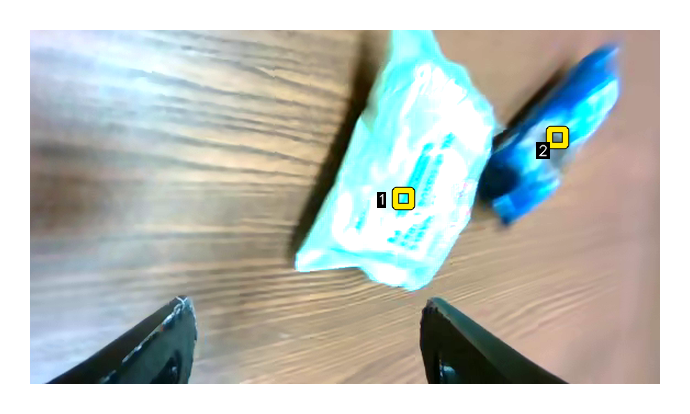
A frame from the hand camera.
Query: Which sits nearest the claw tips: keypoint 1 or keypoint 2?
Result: Keypoint 1.
